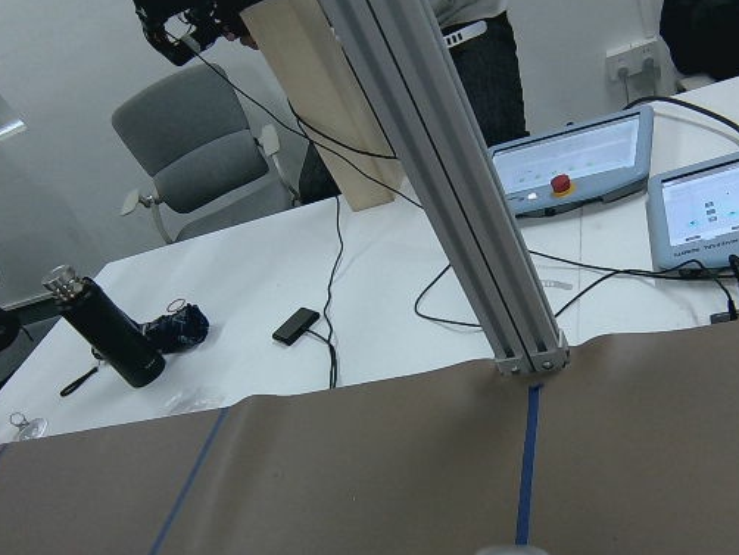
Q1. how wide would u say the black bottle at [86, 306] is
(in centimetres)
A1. 6.8 centimetres

